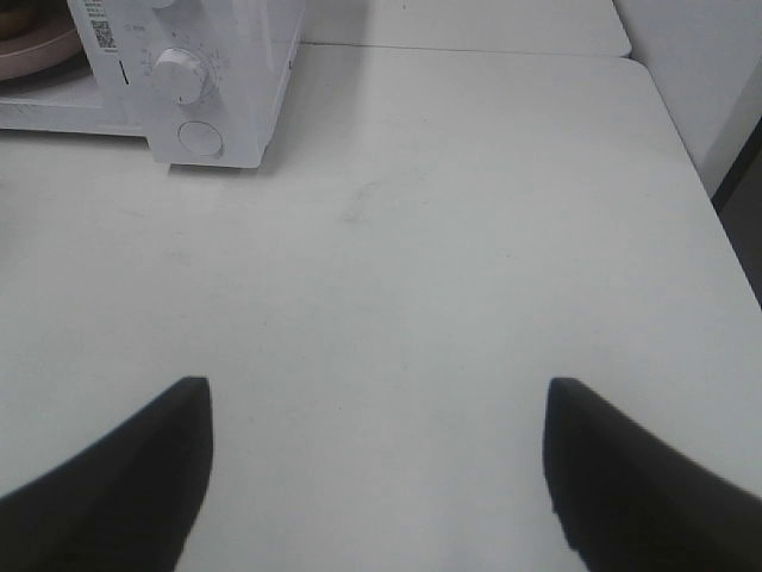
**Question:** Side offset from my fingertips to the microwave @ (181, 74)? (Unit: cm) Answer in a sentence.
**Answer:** Seen from the wrist camera, the microwave is offset from the fingertips by 13.8 centimetres left.

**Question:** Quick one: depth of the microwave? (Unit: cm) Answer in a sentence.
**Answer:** The estimated depth of the microwave from the camera is 43.6 centimetres.

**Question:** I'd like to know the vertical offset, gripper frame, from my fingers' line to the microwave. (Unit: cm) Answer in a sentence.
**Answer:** Seen from the wrist camera, the microwave sits off the gripper axis vertically, at 4.5 centimetres up.

